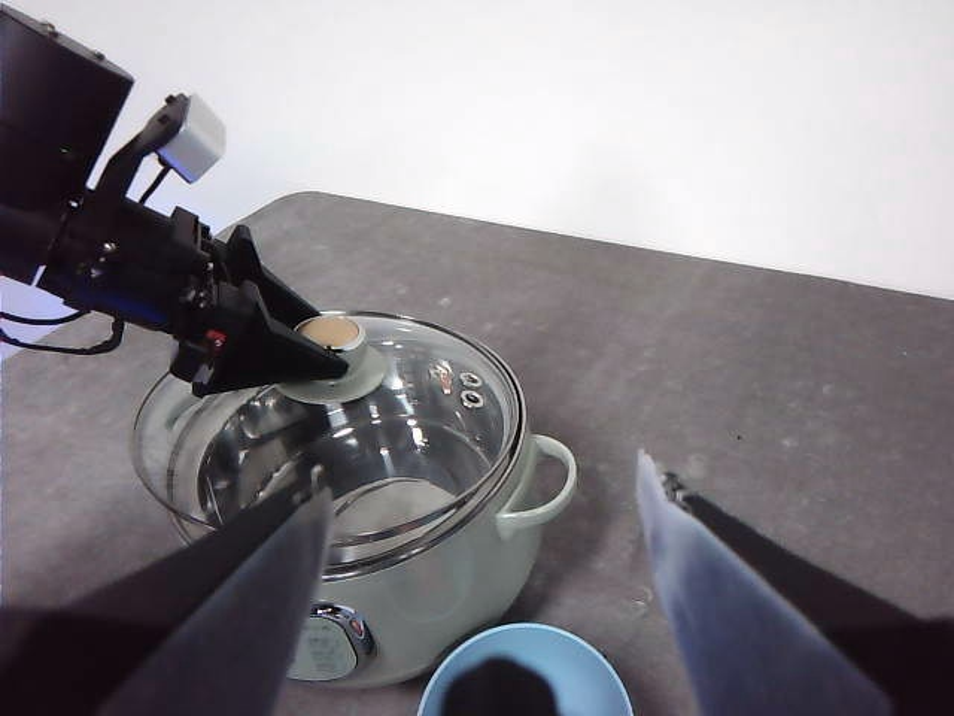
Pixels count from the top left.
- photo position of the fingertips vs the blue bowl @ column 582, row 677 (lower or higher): higher
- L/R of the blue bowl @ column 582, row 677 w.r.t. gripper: right
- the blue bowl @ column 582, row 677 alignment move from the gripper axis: 0.06 m to the right and 0.25 m down
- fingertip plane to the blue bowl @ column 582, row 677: 0.19 m
